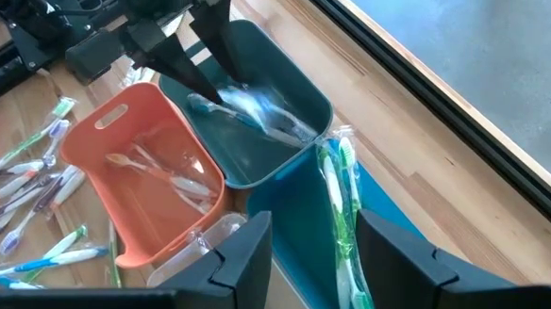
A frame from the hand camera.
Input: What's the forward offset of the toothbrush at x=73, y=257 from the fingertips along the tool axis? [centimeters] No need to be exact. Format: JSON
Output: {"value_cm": 23}
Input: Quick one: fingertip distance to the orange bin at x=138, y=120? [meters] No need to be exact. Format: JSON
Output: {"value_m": 0.39}
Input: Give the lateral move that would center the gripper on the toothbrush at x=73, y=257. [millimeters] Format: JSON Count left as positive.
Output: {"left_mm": 296}
